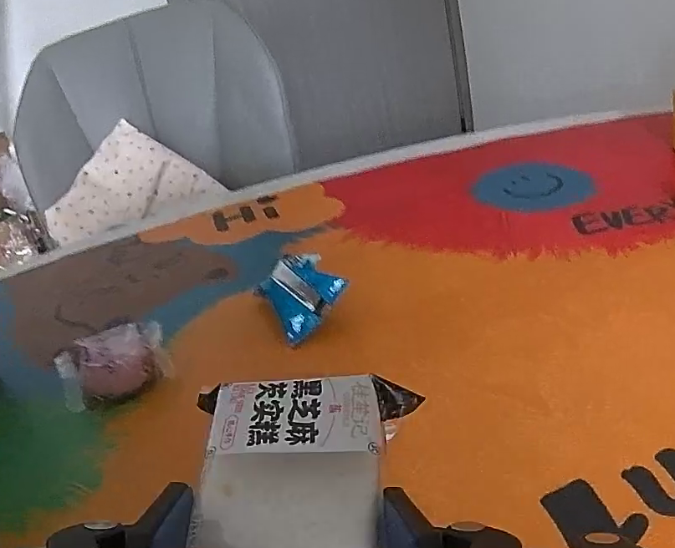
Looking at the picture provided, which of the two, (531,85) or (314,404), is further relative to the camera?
(531,85)

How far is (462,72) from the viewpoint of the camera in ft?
6.593

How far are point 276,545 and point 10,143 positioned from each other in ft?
6.277

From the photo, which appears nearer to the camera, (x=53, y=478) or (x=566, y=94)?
(x=53, y=478)

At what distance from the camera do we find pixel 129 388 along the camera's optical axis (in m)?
0.308

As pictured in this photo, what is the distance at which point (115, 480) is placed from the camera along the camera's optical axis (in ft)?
0.854

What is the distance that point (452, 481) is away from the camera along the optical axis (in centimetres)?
23.1

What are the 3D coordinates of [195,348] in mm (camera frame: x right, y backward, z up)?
(-80, -344, -42)

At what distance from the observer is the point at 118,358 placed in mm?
301

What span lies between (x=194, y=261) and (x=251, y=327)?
0.110 metres

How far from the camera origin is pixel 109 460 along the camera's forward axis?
0.272 metres

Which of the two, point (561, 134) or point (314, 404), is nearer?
point (314, 404)

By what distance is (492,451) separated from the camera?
241 mm

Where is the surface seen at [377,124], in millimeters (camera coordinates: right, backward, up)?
(138, -2062, 506)

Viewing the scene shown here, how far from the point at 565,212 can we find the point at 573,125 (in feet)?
0.661

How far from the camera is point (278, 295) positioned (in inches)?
13.31

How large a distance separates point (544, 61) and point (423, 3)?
22.96 inches

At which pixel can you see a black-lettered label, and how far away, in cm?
[287,418], 15.3 cm
